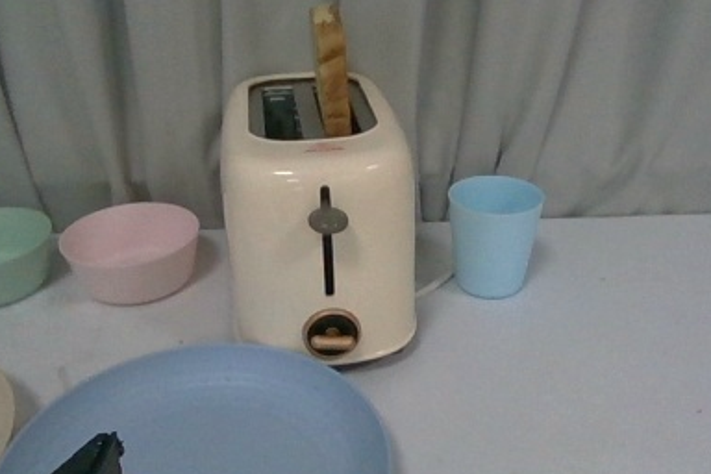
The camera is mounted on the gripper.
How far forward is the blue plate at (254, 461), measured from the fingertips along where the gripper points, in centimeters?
Roughly 25.9 cm.
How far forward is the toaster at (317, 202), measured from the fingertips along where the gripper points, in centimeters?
Roughly 34.9 cm.
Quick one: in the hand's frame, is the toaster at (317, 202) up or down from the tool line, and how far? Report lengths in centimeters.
12.6 cm down.
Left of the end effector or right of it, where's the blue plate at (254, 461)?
Left.
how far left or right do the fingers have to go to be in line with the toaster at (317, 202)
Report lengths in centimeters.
1.9 cm to the left.
